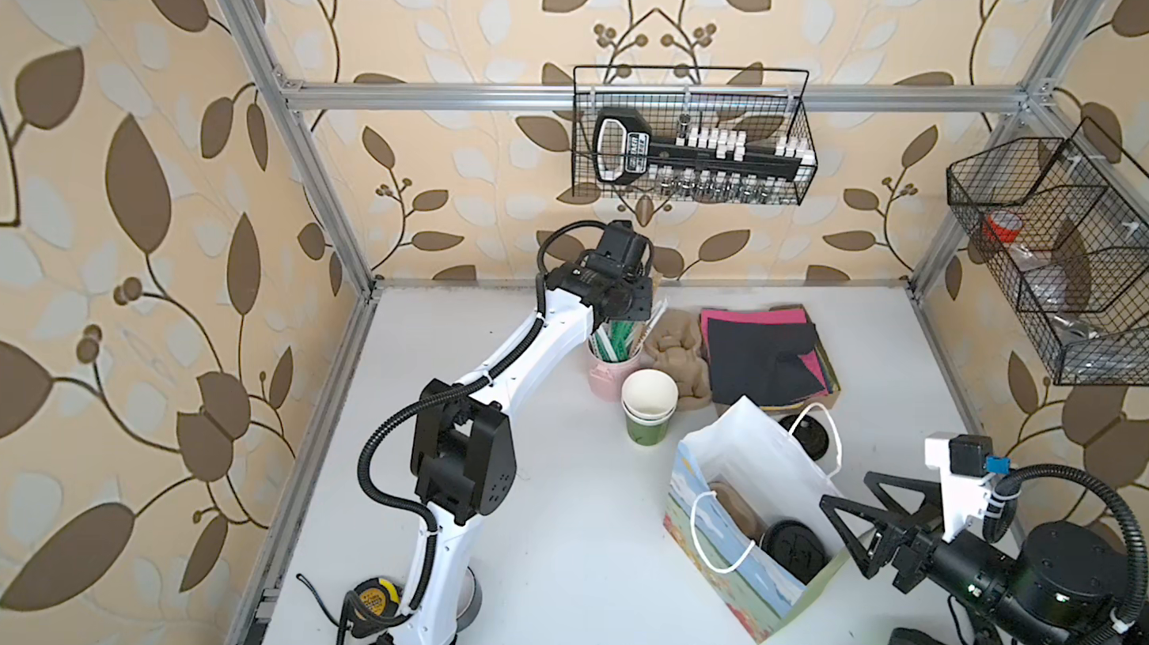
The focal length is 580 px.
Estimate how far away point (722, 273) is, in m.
1.248
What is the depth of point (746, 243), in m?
1.185
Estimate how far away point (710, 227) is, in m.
1.155
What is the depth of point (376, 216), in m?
1.135
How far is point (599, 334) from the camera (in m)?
0.983
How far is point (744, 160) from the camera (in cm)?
83.6
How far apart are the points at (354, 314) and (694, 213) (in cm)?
74.6
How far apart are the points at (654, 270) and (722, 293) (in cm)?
15.0
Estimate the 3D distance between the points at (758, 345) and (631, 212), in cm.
35.2
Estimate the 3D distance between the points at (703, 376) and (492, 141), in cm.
54.9
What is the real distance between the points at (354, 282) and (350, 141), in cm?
32.6
